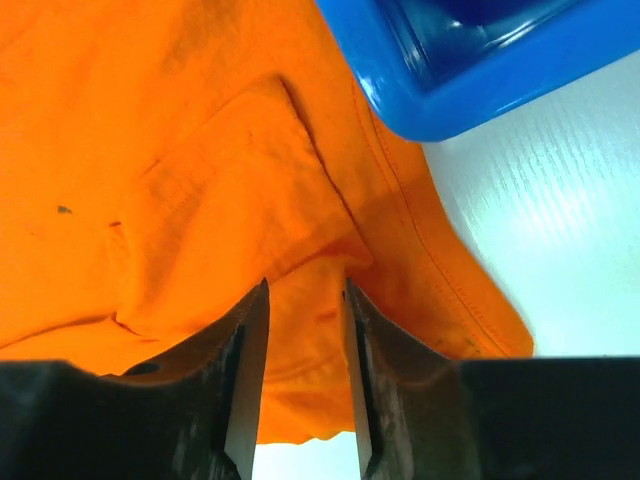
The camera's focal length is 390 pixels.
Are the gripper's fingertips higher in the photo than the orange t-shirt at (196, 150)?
No
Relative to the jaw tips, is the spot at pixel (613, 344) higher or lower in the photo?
Lower
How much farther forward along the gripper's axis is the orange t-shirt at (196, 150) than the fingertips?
Roughly 77 mm
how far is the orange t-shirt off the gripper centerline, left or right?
Left: 55 mm
